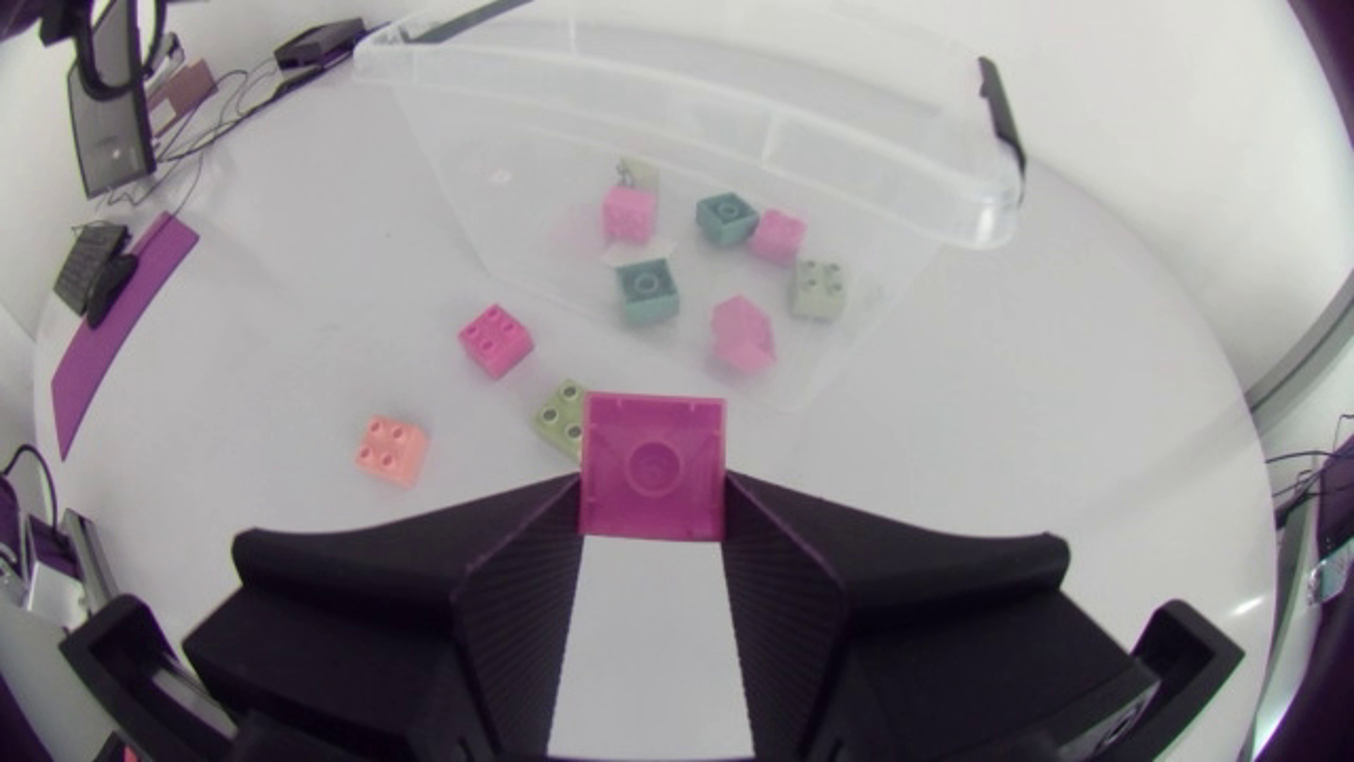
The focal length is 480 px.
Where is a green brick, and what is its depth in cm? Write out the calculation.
Pixel: (557, 422)
Opposite edges: (556, 448), (560, 385)
Apparent size = sqrt((560 - 556)^2 + (448 - 385)^2) = 63 px
Real size ≈ 3.2 cm
Distance = focal length * real size / apparent size = 480 * 3.2 / 63 = 24.4 cm
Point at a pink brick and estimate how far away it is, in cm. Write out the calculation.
Pixel: (650, 434)
Opposite edges: (582, 464), (723, 469)
Apparent size = sqrt((723 - 582)^2 + (469 - 464)^2) = 141 px
Real size ≈ 3.0 cm
Distance = focal length * real size / apparent size = 480 * 3.0 / 141 = 10.2 cm
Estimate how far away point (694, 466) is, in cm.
10.0
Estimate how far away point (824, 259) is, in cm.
14.9
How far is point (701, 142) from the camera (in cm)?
12.0
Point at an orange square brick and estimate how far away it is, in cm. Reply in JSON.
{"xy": [392, 447], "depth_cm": 22.3}
